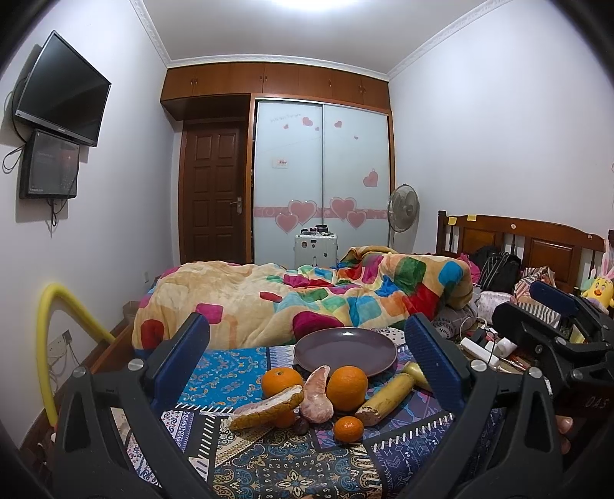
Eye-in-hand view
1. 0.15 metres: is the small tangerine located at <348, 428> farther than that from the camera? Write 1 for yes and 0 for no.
1
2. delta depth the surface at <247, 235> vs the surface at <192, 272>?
1.34 metres.
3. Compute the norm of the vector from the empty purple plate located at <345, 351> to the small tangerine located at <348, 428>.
0.22 metres.
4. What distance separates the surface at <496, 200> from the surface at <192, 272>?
1.76 metres.
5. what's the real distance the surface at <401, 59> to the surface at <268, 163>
1.89 metres.
